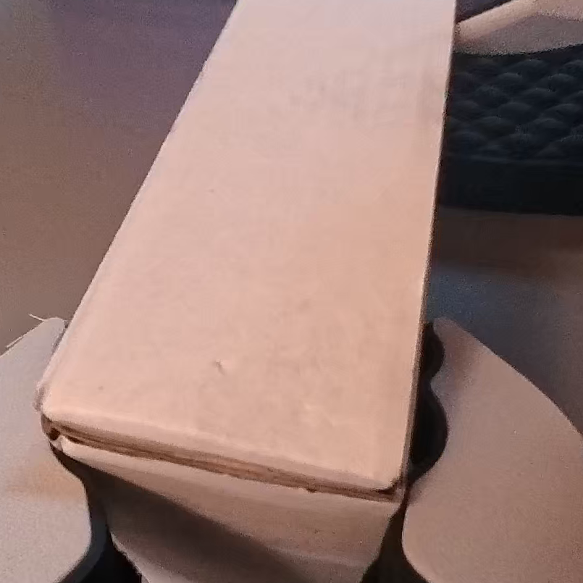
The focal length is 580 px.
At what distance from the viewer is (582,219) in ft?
0.85

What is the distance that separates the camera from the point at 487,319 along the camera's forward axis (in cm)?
22.4

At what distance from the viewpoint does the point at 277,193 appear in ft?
0.34

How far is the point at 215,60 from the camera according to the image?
0.429 ft

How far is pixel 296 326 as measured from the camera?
0.09 metres

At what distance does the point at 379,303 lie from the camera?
8.8cm
